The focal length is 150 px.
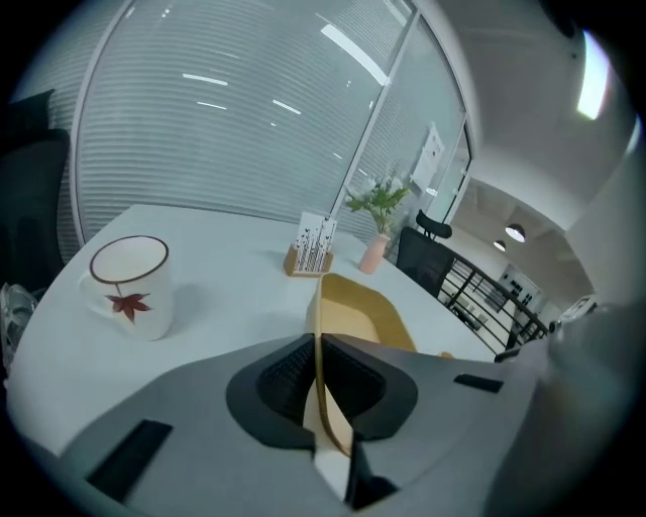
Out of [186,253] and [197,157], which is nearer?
[186,253]

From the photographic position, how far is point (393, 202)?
0.412 meters

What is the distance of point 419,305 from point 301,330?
0.396 metres

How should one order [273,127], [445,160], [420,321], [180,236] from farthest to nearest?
1. [445,160]
2. [273,127]
3. [420,321]
4. [180,236]

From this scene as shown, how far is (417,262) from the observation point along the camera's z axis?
1018 millimetres

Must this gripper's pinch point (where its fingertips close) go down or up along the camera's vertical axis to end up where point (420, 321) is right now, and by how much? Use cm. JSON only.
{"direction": "down", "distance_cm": 11.0}

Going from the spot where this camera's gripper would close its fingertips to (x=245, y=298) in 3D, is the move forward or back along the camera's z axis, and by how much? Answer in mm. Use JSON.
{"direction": "forward", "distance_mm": 110}

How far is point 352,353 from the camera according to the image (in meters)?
0.076

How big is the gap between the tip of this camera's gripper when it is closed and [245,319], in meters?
0.139

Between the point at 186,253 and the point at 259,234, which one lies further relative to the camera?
the point at 259,234

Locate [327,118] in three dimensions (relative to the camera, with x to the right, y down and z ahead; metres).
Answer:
(0.026, -0.546, 0.467)

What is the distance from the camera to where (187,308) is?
158 millimetres

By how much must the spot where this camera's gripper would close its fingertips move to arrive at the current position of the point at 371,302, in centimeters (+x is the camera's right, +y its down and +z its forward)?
(5.9, 0.4, 8.0)

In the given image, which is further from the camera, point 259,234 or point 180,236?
point 259,234

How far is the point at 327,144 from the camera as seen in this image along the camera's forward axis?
1.753 ft

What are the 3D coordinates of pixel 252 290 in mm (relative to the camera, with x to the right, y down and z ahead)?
(-114, 53, 240)

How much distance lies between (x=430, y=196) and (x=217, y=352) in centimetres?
170.3

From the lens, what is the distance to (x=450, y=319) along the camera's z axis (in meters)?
0.406

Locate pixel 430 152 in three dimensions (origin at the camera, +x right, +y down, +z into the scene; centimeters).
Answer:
(81.8, -79.1, 85.3)

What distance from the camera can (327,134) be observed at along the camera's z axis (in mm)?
508

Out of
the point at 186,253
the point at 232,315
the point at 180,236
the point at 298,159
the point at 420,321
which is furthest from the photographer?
the point at 298,159

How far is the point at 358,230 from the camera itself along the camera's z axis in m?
0.931

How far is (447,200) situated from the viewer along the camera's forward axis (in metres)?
1.572

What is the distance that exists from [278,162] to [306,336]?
1.907ft

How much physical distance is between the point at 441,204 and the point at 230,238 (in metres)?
2.119

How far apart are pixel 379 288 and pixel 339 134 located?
2.029 feet

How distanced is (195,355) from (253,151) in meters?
0.567
